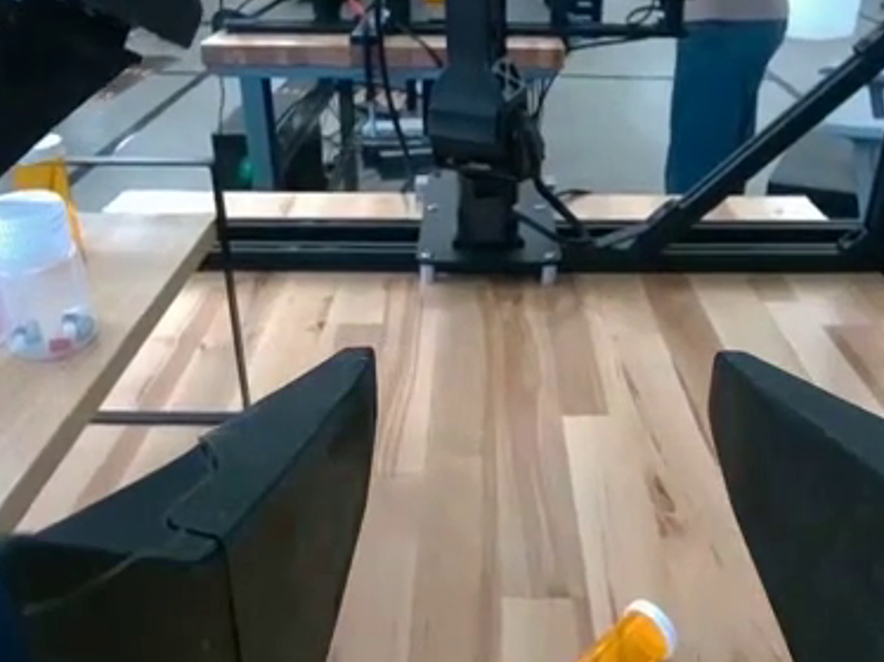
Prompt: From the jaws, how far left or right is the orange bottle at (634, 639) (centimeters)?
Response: right by 5.4

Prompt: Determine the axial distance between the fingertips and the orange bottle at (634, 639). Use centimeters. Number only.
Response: 16.4

